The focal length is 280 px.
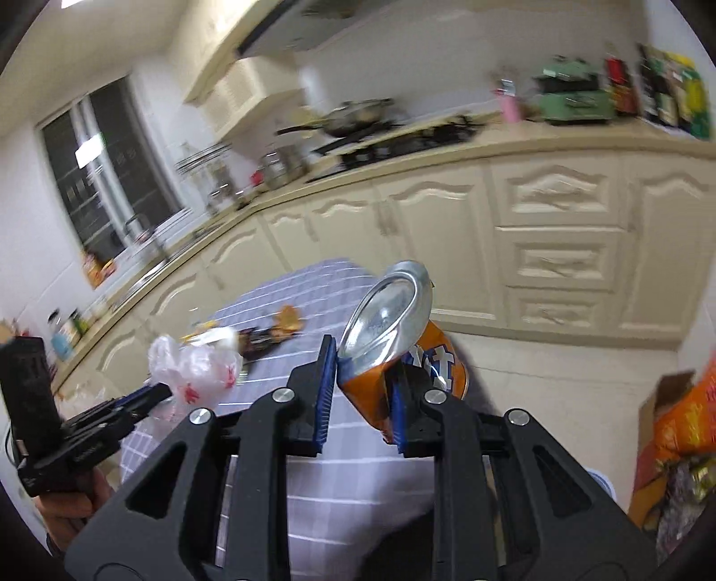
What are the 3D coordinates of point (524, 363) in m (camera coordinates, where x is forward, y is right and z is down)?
(0.897, 0.636, 0.336)

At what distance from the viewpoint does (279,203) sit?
130.2cm

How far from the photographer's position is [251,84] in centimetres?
120.5

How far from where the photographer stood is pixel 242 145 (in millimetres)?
1877

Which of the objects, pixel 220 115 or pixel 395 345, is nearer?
pixel 395 345

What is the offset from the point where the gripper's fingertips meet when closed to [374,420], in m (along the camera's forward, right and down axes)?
(-0.029, 0.005, 0.021)

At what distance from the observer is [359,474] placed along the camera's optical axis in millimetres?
183

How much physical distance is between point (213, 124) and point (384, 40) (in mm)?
1368

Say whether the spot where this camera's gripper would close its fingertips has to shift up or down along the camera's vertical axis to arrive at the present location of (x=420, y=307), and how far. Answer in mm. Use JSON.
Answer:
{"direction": "up", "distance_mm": 24}

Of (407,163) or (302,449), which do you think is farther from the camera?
(407,163)

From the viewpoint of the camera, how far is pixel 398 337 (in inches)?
3.95

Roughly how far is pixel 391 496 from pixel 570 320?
37.38 inches

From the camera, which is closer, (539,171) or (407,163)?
(539,171)

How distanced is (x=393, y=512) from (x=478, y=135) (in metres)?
0.98

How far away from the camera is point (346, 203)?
3.467 ft

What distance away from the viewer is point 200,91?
4.683 feet

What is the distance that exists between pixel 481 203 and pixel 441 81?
0.73 meters

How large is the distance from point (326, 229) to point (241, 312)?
2.437ft

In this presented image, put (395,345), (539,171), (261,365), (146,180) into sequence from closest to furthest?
(395,345)
(261,365)
(539,171)
(146,180)

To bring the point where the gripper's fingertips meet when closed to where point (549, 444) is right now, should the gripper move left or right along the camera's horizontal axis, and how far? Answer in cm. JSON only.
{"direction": "right", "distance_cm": 5.0}

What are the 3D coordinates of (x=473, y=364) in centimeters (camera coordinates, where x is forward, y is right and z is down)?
(100.5, 45.6, 35.5)

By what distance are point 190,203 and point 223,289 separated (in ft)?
2.79

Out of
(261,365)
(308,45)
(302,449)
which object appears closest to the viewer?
(302,449)

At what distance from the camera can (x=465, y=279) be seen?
3.153 feet

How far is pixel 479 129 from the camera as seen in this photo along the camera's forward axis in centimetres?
85.5

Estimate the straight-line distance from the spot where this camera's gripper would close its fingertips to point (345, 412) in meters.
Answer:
0.15

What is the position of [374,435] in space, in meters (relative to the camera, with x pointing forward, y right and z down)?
(0.212, 0.012, 0.139)
